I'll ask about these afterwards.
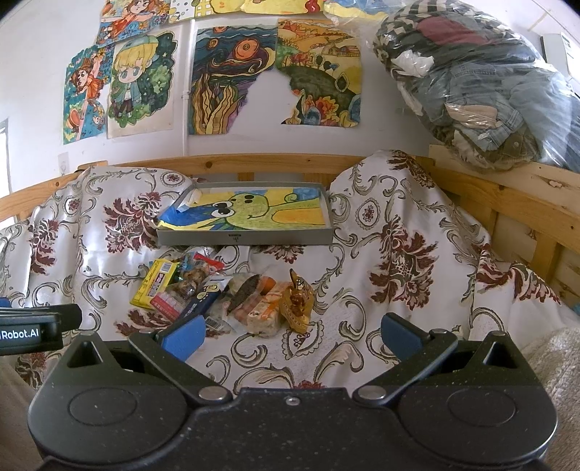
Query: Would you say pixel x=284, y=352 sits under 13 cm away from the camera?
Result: no
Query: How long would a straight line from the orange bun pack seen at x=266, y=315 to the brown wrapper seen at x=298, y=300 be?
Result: ~6.6 cm
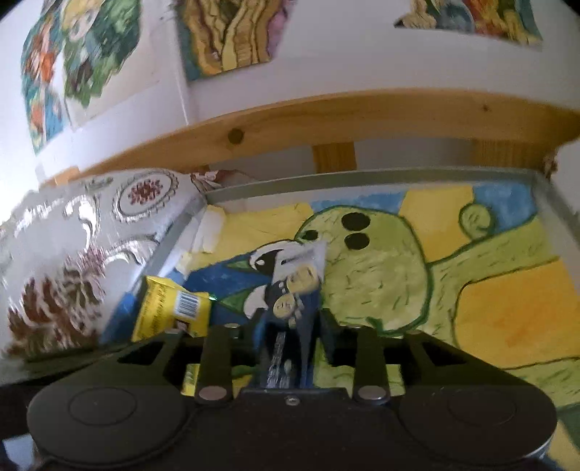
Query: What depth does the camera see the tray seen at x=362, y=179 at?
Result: ~24.0 cm
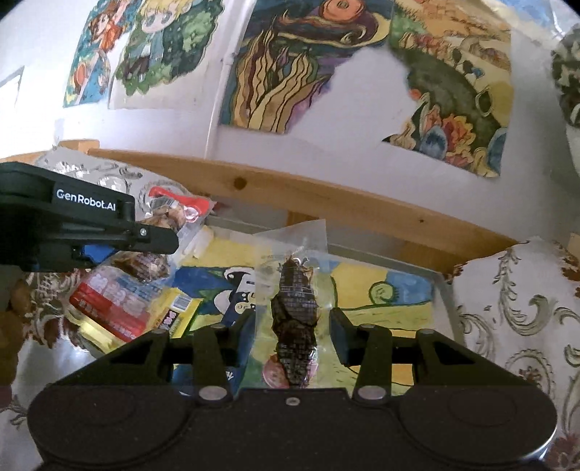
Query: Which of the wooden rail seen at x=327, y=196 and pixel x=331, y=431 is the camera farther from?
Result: the wooden rail seen at x=327, y=196
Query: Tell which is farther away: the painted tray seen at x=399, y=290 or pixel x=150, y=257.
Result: the painted tray seen at x=399, y=290
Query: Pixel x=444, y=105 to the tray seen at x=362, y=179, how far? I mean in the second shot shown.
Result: ~12.9 cm
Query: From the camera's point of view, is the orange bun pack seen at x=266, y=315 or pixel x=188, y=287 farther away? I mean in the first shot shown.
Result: pixel x=188, y=287
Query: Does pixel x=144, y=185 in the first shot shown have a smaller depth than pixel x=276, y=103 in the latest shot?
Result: no
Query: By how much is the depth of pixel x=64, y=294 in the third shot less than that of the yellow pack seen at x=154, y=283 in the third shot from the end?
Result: 20.3 cm
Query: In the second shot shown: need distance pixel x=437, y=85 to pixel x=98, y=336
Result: ~45.0 cm
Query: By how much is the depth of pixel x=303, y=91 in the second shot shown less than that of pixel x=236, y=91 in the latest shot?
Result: 11.7 cm
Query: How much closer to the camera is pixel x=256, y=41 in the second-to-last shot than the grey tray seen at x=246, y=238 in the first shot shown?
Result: 22.8 cm
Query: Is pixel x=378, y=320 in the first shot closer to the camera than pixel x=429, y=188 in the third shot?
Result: yes
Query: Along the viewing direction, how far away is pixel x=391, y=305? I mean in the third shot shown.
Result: ~31.3 cm
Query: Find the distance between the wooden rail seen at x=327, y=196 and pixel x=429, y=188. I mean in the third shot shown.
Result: ~19.2 cm
